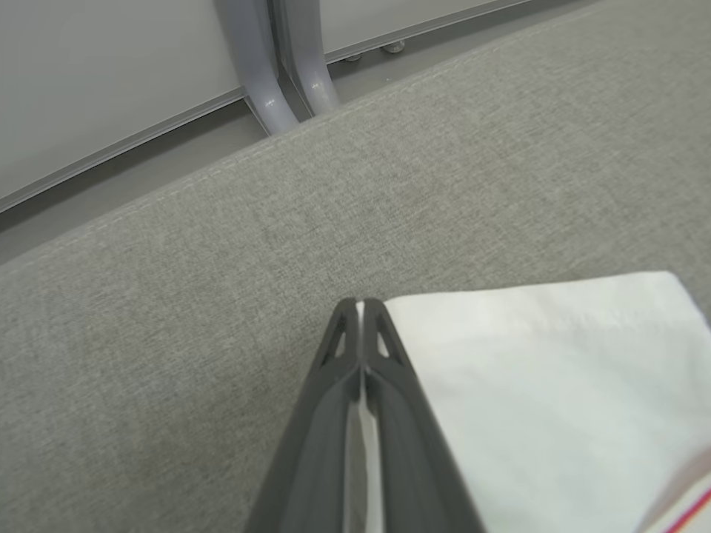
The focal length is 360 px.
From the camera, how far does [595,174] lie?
14.6cm

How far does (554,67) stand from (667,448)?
6.57 inches

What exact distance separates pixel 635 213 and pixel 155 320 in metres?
0.189

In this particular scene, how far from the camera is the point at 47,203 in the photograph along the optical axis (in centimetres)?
46.6

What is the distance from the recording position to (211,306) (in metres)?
0.130

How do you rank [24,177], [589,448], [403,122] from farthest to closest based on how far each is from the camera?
[24,177]
[403,122]
[589,448]

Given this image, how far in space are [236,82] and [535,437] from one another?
48.2 cm

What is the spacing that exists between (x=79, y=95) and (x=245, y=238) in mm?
369

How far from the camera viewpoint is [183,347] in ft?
0.410

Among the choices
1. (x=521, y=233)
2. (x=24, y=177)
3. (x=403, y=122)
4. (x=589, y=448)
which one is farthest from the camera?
(x=24, y=177)

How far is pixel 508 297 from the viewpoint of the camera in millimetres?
128

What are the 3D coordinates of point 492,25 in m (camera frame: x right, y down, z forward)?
(0.217, -0.383, 0.571)

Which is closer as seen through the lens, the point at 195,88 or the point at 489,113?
the point at 489,113

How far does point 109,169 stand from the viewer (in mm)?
483

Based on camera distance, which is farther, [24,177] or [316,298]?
[24,177]

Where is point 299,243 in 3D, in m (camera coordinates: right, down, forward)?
(-0.021, -0.009, 0.138)

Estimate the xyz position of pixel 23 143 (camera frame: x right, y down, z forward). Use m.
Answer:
(-0.342, -0.127, 0.375)

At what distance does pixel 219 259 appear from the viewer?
13.7cm

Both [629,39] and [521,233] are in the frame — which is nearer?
[521,233]

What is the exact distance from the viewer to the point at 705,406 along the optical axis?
0.382 feet

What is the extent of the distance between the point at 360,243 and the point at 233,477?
8.7cm

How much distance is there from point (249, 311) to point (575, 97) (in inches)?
6.64

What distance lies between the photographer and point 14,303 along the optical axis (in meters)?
0.135
